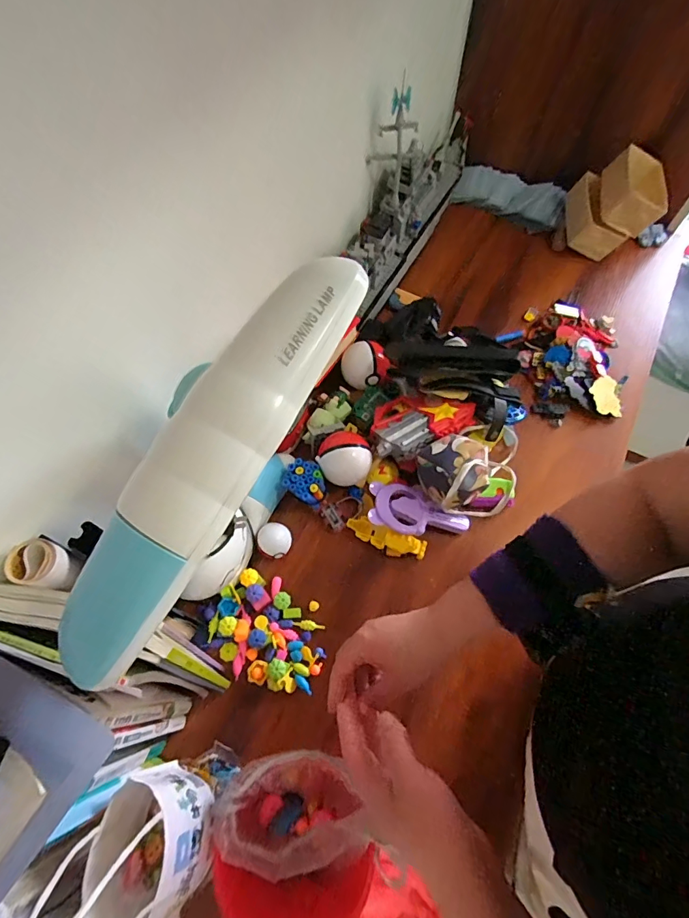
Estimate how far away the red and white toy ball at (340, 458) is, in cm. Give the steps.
Opposite edges: (315, 459), (372, 458)
Physical size ~ 8.1 cm
Apparent size = sqrt((372 - 315)**2 + (459 - 458)**2) = 57 px
Focal length ~ 450 px
Distance = focal length * physical size / apparent size = 450 * 8.1 / 57 = 63.9 cm
